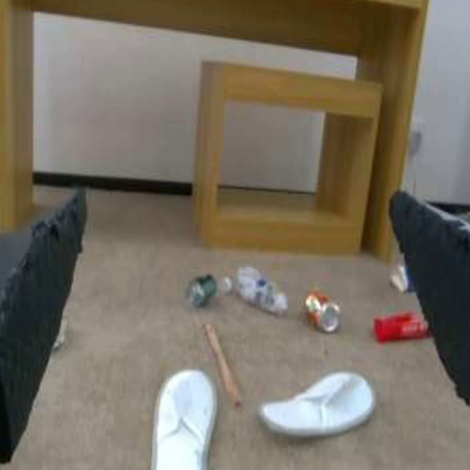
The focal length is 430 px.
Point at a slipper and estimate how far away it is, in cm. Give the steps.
Pixel: (185, 415)
Opposite edges: (154, 429), (210, 437)
Span in pixels = sqrt((210 - 154)**2 + (437 - 429)**2) = 57 px
Actual span ~ 9.4 cm
Distance from the camera = focal length * actual span / span in pixels = 430 * 9.4 / 57 = 70.9 cm
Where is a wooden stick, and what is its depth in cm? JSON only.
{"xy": [230, 383], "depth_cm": 84.2}
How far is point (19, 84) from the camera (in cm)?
139.4
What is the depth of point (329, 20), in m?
1.68
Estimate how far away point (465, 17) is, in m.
2.12
